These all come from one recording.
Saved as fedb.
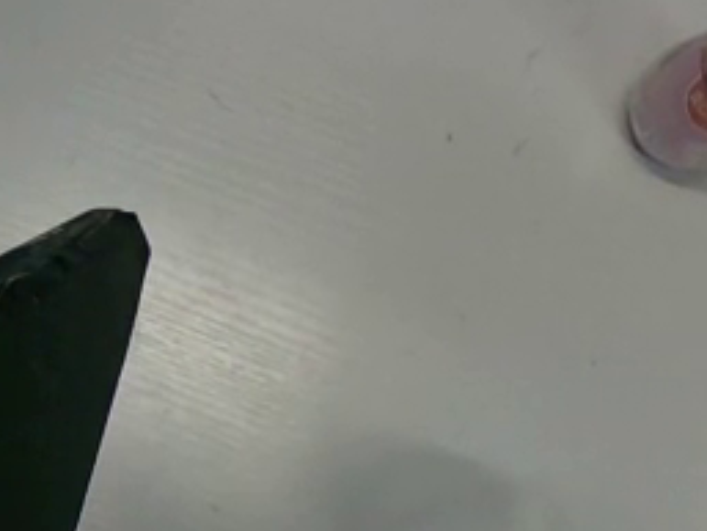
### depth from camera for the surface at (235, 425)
39.0 centimetres

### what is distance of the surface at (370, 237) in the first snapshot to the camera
40.6 centimetres

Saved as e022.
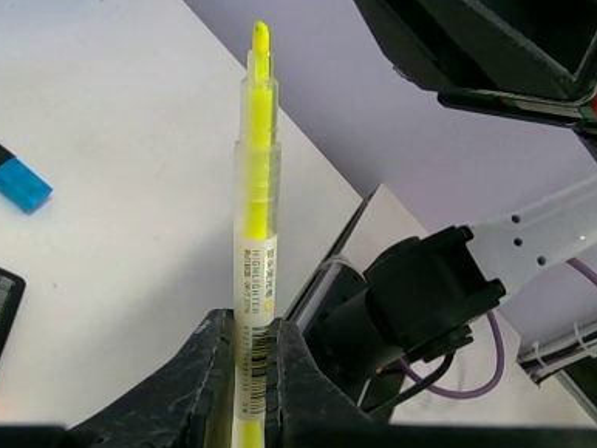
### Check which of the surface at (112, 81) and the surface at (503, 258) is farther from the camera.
The surface at (112, 81)

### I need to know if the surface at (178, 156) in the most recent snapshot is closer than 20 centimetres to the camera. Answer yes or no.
No

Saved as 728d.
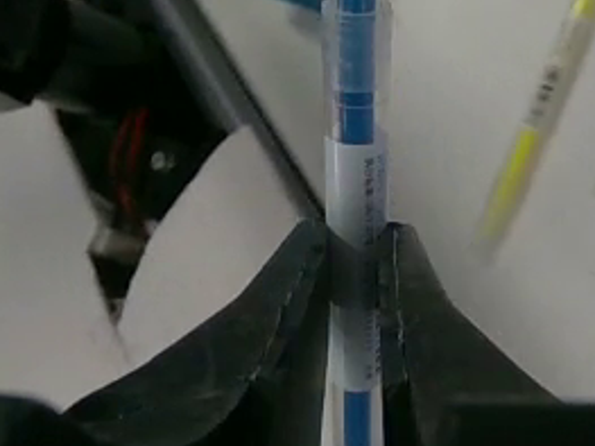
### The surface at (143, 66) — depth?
51.7 centimetres

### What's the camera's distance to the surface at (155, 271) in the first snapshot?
39.4 centimetres

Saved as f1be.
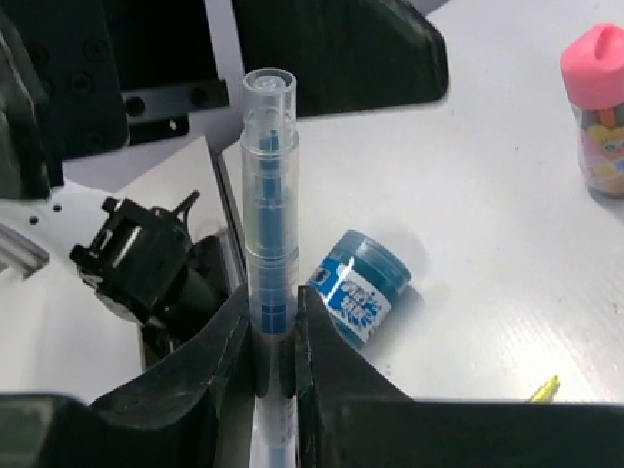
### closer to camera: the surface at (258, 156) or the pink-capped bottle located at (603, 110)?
The surface at (258, 156)

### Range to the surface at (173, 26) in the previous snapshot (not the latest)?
52.3 centimetres

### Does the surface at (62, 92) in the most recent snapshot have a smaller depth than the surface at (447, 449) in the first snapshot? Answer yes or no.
Yes

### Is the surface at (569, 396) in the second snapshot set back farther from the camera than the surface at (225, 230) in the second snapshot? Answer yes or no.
Yes

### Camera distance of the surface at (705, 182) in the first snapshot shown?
42.9 centimetres

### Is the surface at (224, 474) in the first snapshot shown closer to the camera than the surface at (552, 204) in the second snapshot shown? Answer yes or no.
Yes

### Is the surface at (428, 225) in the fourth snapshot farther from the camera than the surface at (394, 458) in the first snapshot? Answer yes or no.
Yes

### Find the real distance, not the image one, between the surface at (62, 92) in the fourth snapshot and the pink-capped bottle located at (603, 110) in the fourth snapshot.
32.7 centimetres

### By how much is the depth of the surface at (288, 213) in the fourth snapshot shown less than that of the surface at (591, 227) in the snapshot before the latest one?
21.1 centimetres

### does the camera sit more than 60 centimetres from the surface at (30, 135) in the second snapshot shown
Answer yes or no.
No

